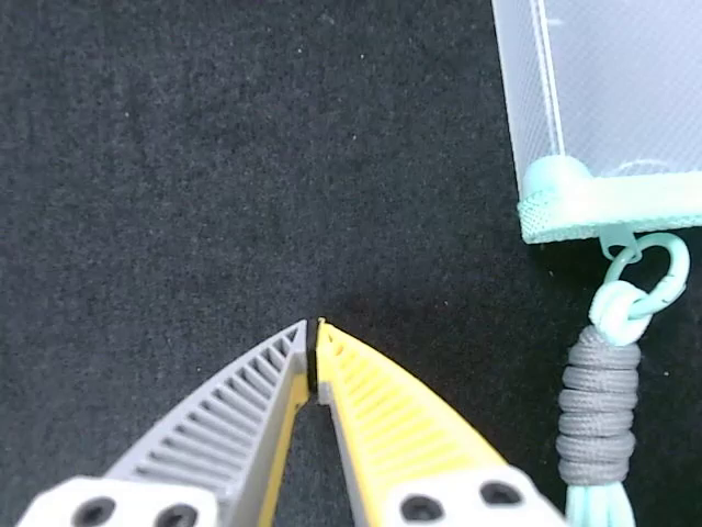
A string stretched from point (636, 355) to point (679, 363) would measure 2.1 cm.
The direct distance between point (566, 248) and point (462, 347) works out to 3.9 cm.
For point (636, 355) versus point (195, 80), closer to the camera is point (636, 355).
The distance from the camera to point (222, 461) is 8.2 cm.
